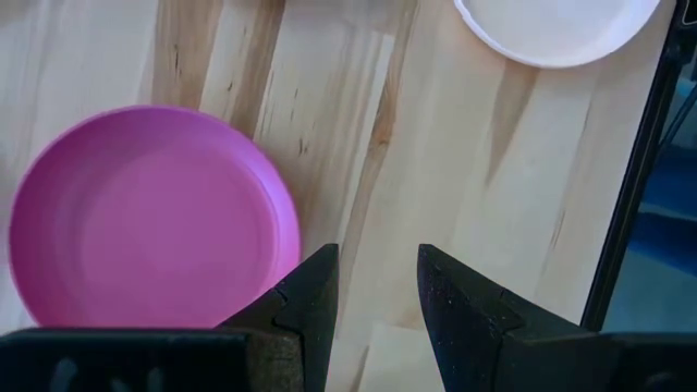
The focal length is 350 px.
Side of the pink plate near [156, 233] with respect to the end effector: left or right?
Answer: Left for the pink plate.
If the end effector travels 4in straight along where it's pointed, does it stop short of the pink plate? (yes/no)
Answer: yes
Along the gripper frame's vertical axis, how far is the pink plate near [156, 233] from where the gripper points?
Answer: Go 2.4in down.
